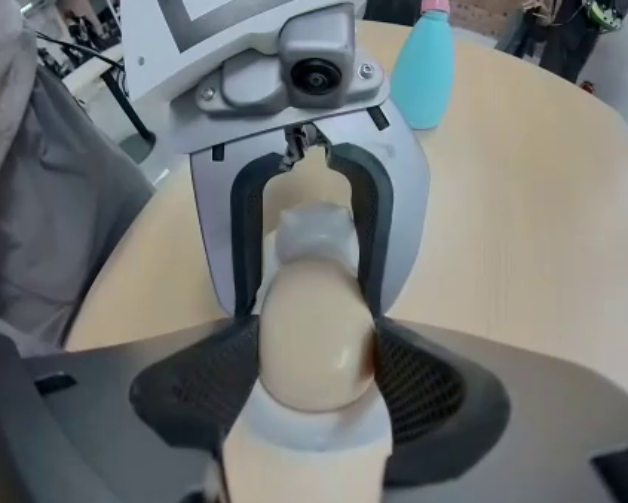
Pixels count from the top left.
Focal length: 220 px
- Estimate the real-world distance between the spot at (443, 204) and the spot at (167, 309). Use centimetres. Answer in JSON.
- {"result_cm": 31.2}
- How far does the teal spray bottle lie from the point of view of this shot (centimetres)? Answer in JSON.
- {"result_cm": 17.2}
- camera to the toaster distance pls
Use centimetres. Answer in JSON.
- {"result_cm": null}
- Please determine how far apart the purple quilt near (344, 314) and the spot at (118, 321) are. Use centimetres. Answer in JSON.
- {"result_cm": null}
